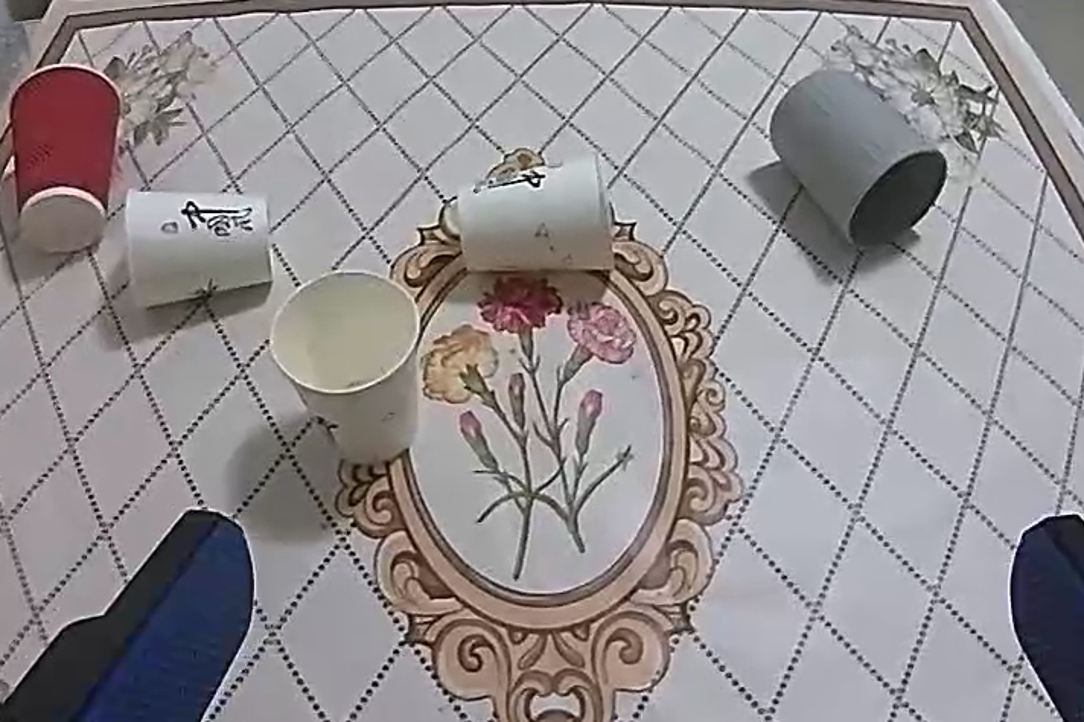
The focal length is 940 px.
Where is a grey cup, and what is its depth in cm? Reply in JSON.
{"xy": [860, 159], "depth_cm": 57.7}
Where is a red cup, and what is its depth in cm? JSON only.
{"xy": [66, 110], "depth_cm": 55.1}
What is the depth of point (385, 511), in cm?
46.8
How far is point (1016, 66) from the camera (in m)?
0.790
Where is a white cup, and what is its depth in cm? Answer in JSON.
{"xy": [344, 337], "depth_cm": 45.4}
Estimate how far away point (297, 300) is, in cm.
44.9
